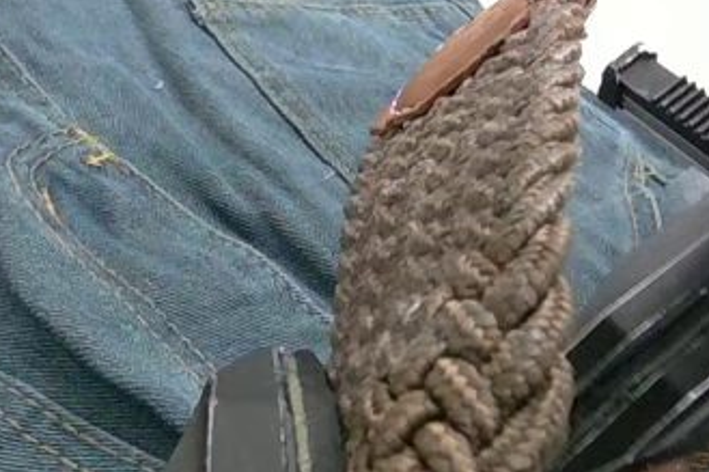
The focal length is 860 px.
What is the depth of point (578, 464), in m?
0.154
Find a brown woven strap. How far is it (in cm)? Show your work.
Pixel: (451, 304)
Endpoints: (338, 395), (566, 416)
Apparent size = sqrt((566 - 338)**2 + (416 - 395)**2) = 229 px
Physical size ~ 1.8 cm
Distance = focal length * physical size / apparent size = 860 * 1.8 / 229 = 6.8 cm
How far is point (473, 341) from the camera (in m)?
0.063
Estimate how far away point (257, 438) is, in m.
0.070
